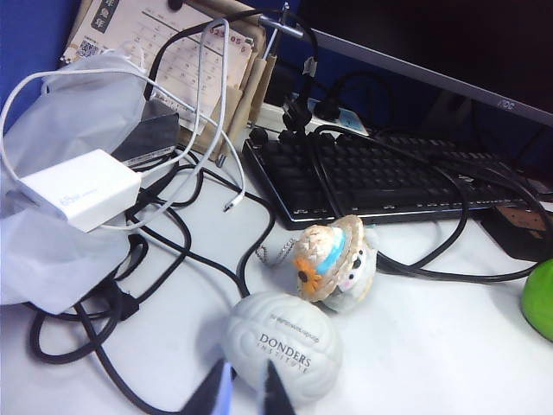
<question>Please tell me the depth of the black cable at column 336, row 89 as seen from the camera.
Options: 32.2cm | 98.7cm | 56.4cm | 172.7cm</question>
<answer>56.4cm</answer>
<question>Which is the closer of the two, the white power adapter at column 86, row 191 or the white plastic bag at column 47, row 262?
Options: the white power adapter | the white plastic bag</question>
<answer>the white plastic bag</answer>
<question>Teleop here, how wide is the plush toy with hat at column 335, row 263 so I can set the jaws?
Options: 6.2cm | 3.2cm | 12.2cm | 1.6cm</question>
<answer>6.2cm</answer>
